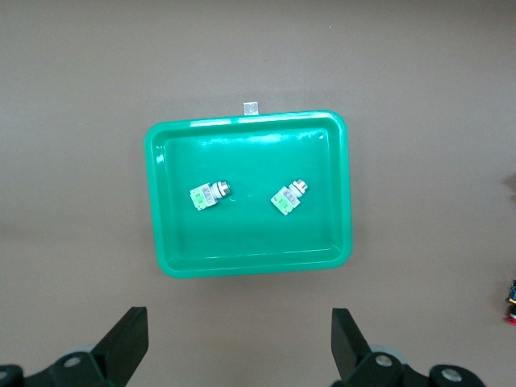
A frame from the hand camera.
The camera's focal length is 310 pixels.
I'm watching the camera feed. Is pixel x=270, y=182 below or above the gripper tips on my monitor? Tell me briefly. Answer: Pixel x=270, y=182 appears above the gripper tips in the picture.
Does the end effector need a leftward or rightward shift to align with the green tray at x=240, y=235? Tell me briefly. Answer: left
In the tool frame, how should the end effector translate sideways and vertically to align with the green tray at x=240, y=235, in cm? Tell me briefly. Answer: Shift 3 cm left and 4 cm down.
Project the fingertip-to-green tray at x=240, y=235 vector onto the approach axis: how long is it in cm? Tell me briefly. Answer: Roughly 39 cm ahead of the tips.
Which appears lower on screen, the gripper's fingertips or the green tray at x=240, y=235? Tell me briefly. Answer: The gripper's fingertips are lower in the photo.
